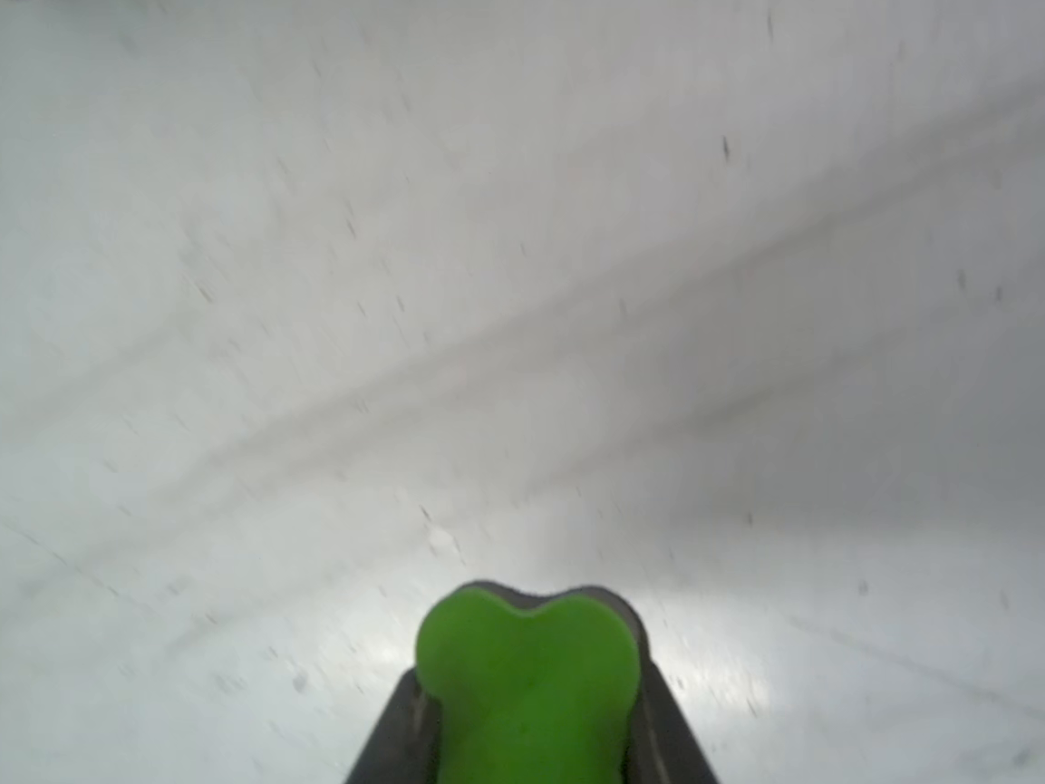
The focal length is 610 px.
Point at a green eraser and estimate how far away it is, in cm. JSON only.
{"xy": [531, 675], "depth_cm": 7.8}
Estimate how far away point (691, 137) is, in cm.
16.7
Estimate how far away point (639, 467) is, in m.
0.169
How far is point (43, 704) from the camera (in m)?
0.202
